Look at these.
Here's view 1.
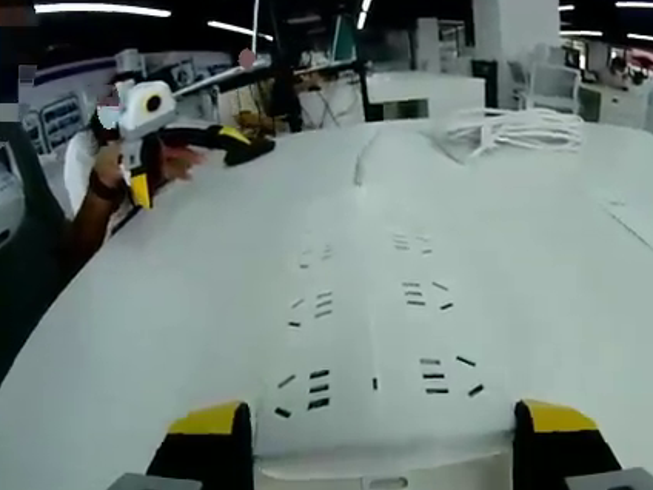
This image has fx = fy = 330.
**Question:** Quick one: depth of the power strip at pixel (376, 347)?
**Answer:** 4.5 in

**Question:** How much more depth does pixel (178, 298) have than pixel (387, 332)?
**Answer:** 4.2 in

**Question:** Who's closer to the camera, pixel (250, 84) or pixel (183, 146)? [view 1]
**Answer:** Pixel (183, 146)

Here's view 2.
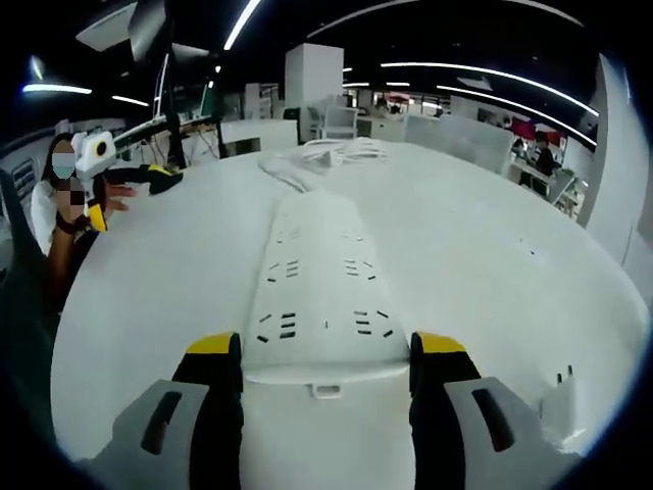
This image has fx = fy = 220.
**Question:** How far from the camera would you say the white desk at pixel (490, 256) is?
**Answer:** 8.0 in

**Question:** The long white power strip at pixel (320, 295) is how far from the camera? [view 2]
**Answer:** 4.9 in

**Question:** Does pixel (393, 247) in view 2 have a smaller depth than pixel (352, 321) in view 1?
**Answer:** No

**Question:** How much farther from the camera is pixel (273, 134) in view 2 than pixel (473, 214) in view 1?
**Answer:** 62.4 in

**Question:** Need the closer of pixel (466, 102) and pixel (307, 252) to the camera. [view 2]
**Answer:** Pixel (307, 252)

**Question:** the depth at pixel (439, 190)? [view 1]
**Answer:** 11.8 in

